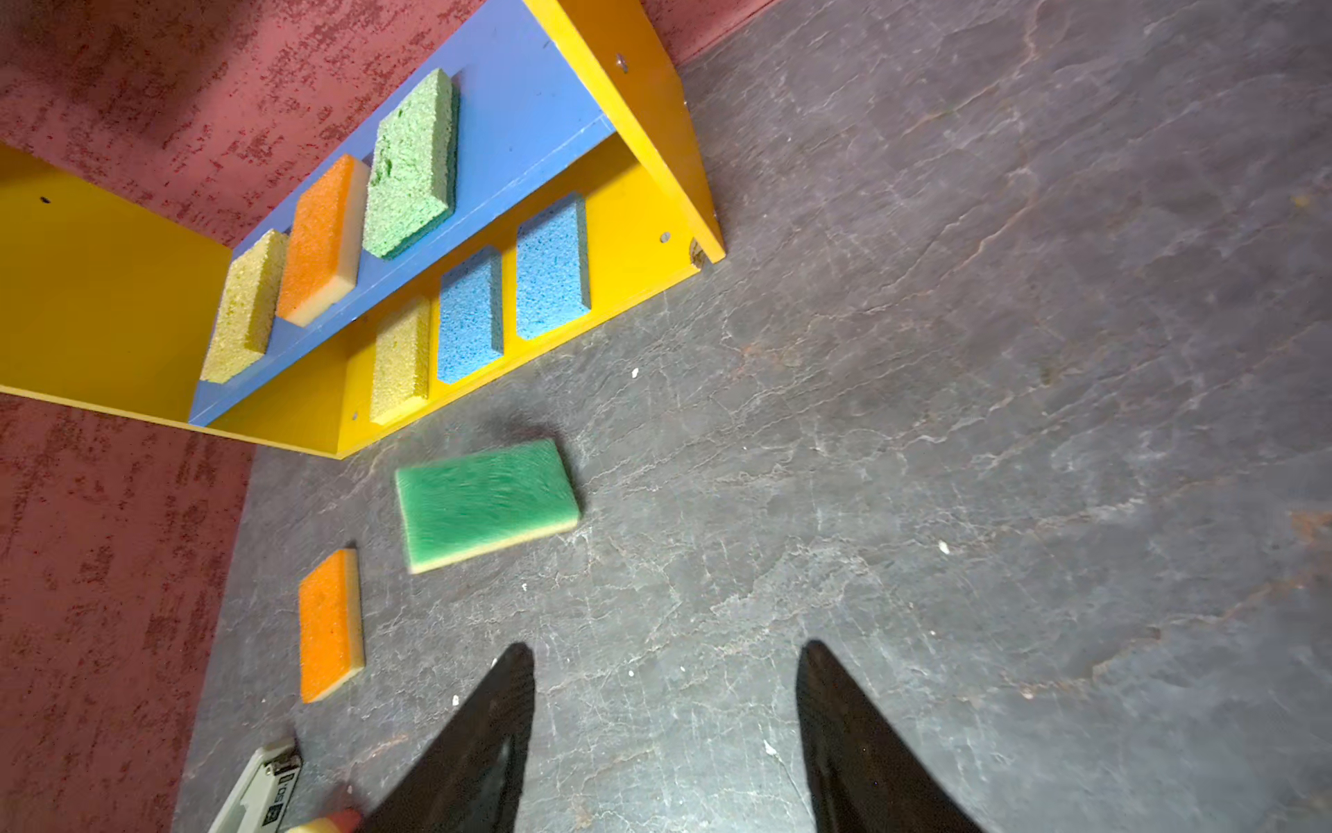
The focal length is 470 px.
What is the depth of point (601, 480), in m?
0.365
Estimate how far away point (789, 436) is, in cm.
30.0
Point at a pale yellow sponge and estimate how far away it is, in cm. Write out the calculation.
Location: (399, 389)
Opposite edges: (398, 419), (404, 308)
Span in the image = √((404 - 398)² + (419 - 308)²) = 111 px
Actual span ≈ 12.1 cm
Distance from the camera = focal length · actual span / span in the image = 470 · 12.1 / 111 = 51.2 cm
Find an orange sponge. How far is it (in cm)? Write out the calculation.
Location: (321, 250)
Opposite edges: (310, 323), (343, 156)
Span in the image = √((343 - 310)² + (323 - 156)²) = 170 px
Actual span ≈ 12.7 cm
Distance from the camera = focal length · actual span / span in the image = 470 · 12.7 / 170 = 35.1 cm
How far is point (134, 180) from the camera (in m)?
0.528
